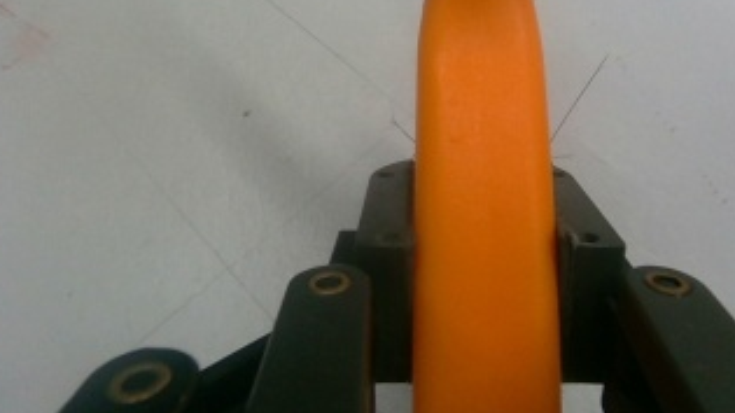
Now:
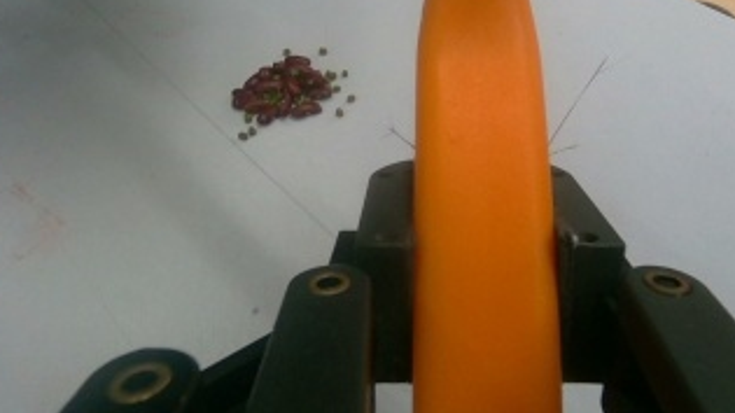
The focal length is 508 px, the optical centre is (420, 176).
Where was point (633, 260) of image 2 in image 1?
[643, 69]
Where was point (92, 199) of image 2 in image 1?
[76, 15]
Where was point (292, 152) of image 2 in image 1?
out of view
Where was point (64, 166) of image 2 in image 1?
out of view
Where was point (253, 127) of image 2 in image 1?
out of view
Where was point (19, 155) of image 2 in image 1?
out of view
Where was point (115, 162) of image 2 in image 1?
out of view
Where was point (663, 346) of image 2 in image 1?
on the gripper
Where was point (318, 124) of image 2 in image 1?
out of view
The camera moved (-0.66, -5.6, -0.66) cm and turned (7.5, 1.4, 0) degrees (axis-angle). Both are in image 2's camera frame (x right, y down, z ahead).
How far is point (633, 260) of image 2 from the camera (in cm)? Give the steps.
Same point in image 1: (643, 69)
Lens distortion: small
With the camera's turn undone = (643, 69) rotated by (-7.5, -1.4, 0) degrees = (624, 138)
Parallax in y = 138 - 260 = -122 px
Pixels from centre = 138 - 176 = -38 px
Depth = (focal length × move down - pixels from centre × move ahead) / parallax = (508 × (-5.6) - (-38) × (-0.66)) / (-122) = (-2844.8 - 25.08) / (-122) = -2869.88 / (-122) = 23.5 cm
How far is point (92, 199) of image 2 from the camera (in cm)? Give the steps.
Same point in image 1: (76, 15)
Lens distortion: small
With the camera's turn undone = (76, 15) rotated by (-7.5, -1.4, 0) degrees = (69, 84)
Parallax in y = 84 - 199 = -115 px
Pixels from centre = 84 - 176 = -92 px
Depth = (focal length × move down - pixels from centre × move ahead) / parallax = (508 × (-5.6) - (-92) × (-0.66)) / (-115) = (-2844.8 - 60.72) / (-115) = -2905.52 / (-115) = 25.3 cm
